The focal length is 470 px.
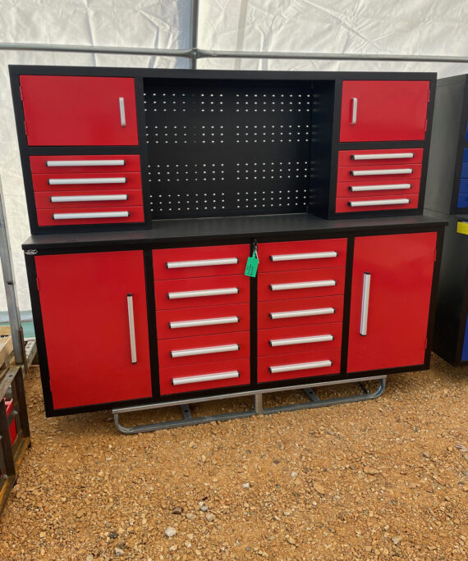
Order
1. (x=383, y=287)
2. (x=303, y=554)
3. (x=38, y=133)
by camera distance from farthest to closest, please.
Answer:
(x=383, y=287) > (x=38, y=133) > (x=303, y=554)

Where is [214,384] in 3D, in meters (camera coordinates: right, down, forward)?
(-0.10, 0.54, 2.45)

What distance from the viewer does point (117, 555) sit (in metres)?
1.71

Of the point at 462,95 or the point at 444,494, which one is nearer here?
the point at 444,494

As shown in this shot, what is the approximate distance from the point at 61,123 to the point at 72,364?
112 centimetres

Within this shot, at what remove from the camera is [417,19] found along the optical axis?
291 centimetres

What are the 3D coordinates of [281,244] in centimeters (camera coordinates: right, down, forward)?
(23, -18, 232)

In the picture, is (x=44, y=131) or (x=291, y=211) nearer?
(x=44, y=131)

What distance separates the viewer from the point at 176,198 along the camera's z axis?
2648 mm

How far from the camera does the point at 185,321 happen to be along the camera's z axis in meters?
2.31

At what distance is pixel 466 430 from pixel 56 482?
2.03 m

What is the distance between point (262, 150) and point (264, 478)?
1741mm

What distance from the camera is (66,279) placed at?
2.12 m

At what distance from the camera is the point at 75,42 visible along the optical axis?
2602mm

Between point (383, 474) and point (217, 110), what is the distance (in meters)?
2.01

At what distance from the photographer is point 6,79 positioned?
8.72 ft

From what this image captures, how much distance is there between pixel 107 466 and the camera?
218 centimetres

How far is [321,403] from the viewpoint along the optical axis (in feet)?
8.71

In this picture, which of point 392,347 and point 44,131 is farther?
point 392,347

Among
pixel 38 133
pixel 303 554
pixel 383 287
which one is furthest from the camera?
pixel 383 287

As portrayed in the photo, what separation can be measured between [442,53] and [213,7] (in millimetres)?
1564

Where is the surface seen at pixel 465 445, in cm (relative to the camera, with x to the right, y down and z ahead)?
(114, 82, 232)

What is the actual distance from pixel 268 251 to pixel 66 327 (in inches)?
40.2
